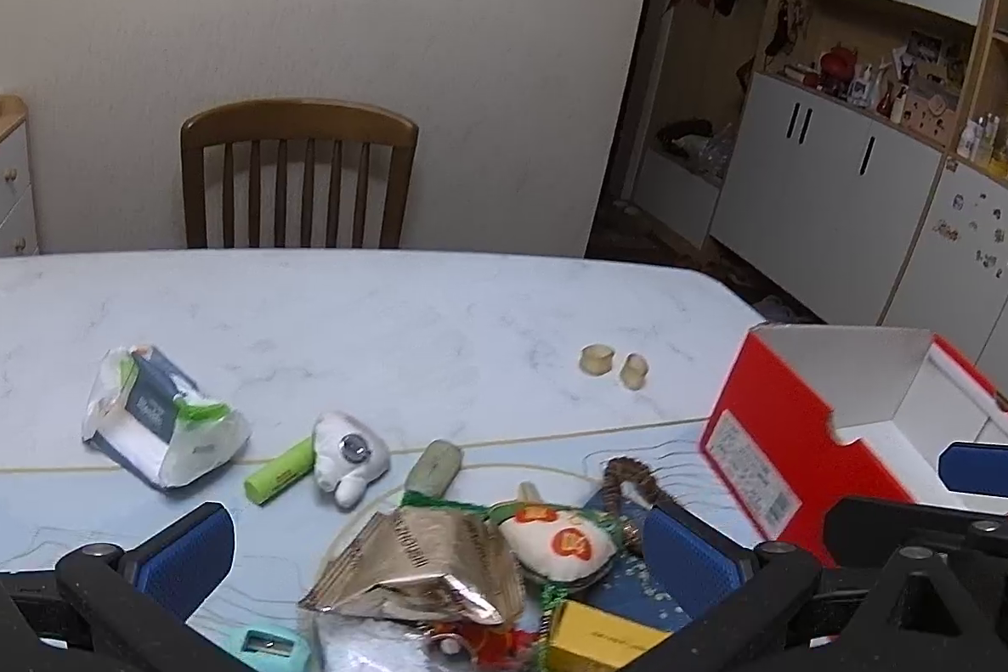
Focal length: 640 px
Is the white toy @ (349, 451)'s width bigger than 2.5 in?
No
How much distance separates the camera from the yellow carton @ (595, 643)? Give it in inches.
11.0 in
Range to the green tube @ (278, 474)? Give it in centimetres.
36.7 cm
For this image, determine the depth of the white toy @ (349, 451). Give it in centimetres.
37.6 cm
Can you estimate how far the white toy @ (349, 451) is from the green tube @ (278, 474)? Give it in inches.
1.8 in
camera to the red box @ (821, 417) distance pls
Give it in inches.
13.5 in
